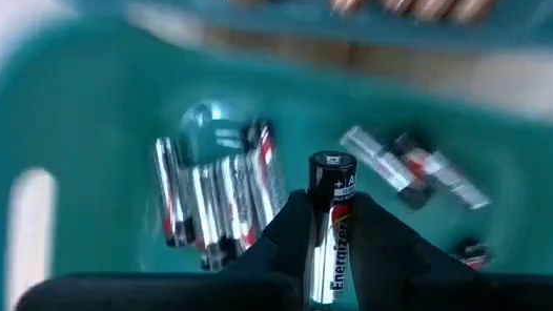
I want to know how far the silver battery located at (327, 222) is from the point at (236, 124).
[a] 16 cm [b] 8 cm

b

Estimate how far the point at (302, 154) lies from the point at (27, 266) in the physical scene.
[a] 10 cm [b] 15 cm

b

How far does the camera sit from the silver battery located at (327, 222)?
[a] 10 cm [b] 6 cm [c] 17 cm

a

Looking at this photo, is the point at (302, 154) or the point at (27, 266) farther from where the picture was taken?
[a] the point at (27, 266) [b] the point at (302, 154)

a

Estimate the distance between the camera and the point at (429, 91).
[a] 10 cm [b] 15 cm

b

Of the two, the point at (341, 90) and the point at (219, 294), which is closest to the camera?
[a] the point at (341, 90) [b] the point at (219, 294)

b

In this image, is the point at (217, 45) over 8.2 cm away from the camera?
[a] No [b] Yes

b

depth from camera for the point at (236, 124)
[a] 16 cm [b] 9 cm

a

